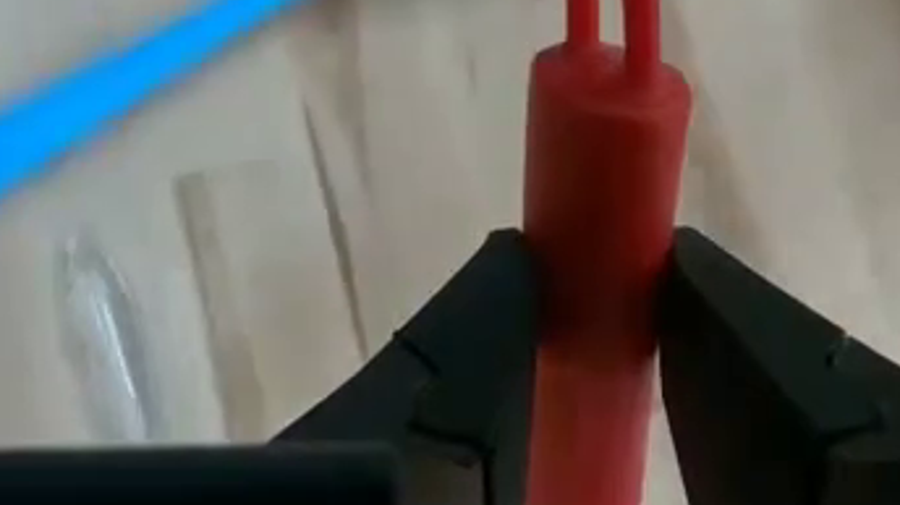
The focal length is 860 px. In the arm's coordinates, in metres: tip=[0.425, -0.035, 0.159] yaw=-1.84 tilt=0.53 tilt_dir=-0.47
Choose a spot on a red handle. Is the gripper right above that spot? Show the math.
Red handle: at (597, 231)
Going straight down, the gripper lands at: (615, 280)
Error right in the image ≈ -0.006 m
Error up in the image ≈ 0.006 m
Image right, in the arm's axes = (cos(yaw), sin(yaw)) = (cos(-1.84), sin(-1.84)) = (-0.266, -0.964)
Image up, in the arm's axes = (-sin(yaw), cos(yaw)) = (0.964, -0.266)
Move = error right · image right + error up · image up = -0.006 · (-0.266, -0.964) + 0.006 · (0.964, -0.266) = (0.007, 0.004) m
Goal = tip + move = (0.425, -0.035) + (0.007, 0.004) = (0.432, -0.031) m
Distance to move = √(0.007² + 0.004²) = 0.008 m
Lined up (within 0.02 m)? 0.008 < 0.02, so yes
